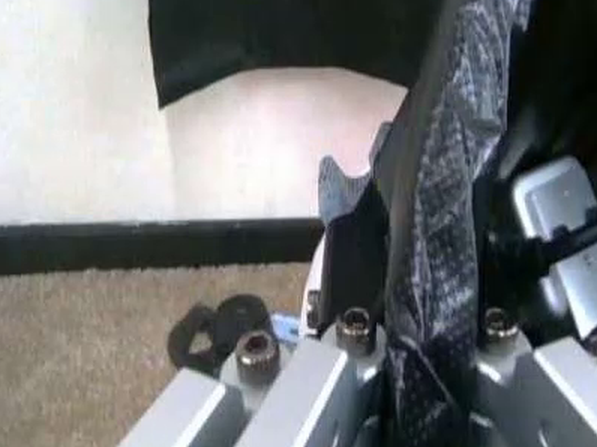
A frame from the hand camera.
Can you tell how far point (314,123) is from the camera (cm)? 50.3 centimetres
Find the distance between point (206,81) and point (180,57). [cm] 3.0 centimetres
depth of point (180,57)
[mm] 372 millimetres
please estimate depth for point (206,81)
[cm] 39.7 centimetres
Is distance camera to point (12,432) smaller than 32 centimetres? no
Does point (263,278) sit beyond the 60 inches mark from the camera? no
